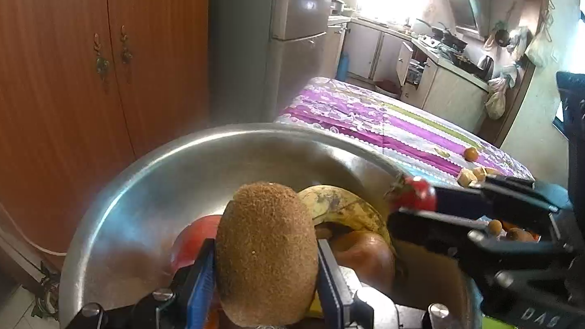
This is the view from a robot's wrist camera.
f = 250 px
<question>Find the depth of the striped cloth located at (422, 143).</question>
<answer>40.8 centimetres</answer>
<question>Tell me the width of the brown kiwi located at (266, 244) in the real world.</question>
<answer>4.2 centimetres</answer>
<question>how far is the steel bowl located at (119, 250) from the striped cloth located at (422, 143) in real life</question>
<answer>50.5 centimetres</answer>
